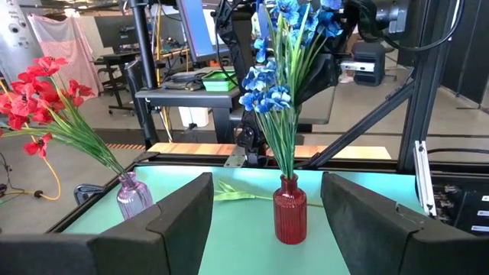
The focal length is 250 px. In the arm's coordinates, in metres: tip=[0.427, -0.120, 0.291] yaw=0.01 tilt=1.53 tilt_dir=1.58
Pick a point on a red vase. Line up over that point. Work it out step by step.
Red vase: at (289, 195)
Going straight down, the gripper lands: below the image
Offset right in the image ≈ 0.053 m
Offset up in the image ≈ 0.257 m
Image right, in the arm's axes = (cos(yaw), sin(yaw)) = (cos(0.01), sin(0.01)) = (1.000, 0.010)
Image up, in the arm's axes = (-sin(yaw), cos(yaw)) = (-0.010, 1.000)
Move = offset right · image right + offset up · image up = 0.053 · (1.000, 0.010) + 0.257 · (-0.010, 1.000) = (0.050, 0.258) m
Goal = tip + move = (0.427, -0.120) + (0.050, 0.258) = (0.477, 0.138) m
Length of the move = √(0.050² + 0.258²) = 0.263 m
Lined up before moving (within 0.02 m)? 0.263 ≥ 0.02, so no
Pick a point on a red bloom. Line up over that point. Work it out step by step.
Red bloom: at (36, 146)
Going straight down, the gripper lands: below the image
Offset right in the image ≈ -0.283 m
Offset up in the image ≈ 0.193 m
Image right, in the arm's axes = (cos(yaw), sin(yaw)) = (cos(0.01), sin(0.01)) = (1.000, 0.010)
Image up, in the arm's axes = (-sin(yaw), cos(yaw)) = (-0.010, 1.000)
Move = offset right · image right + offset up · image up = -0.283 · (1.000, 0.010) + 0.193 · (-0.010, 1.000) = (-0.285, 0.190) m
Goal = tip + move = (0.427, -0.120) + (-0.285, 0.190) = (0.142, 0.070) m
Length of the move = √((-0.285)² + 0.190²) = 0.343 m
Lined up before moving (within 0.02 m)? 0.343 ≥ 0.02, so no
